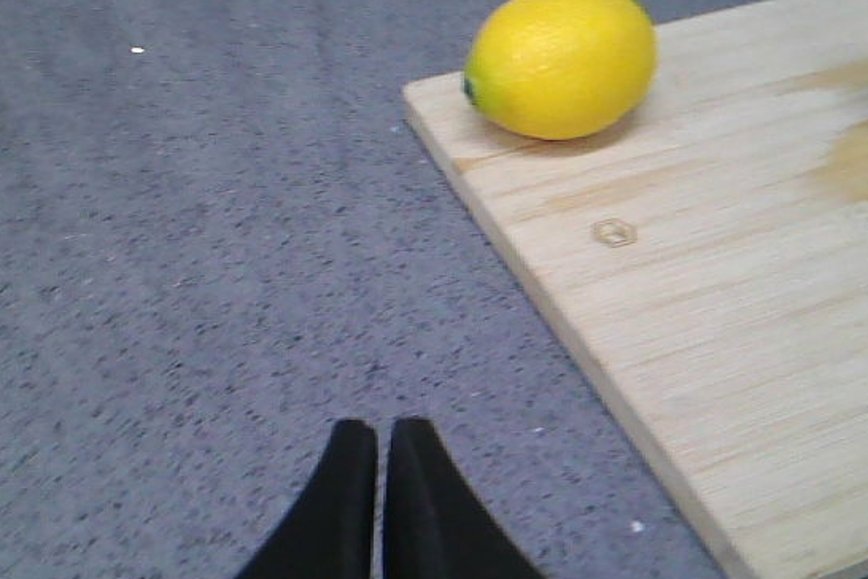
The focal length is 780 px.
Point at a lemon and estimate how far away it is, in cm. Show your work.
Position in the image: (561, 61)
Edges: (468, 60), (655, 60)
Apparent span = 655 - 468 = 187 px
Physical span ≈ 7.8 cm
Depth = focal length * physical span / apparent span = 780 * 7.8 / 187 = 32.5 cm
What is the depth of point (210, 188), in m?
0.368
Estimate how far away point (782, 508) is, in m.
0.222
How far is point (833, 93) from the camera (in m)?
0.380
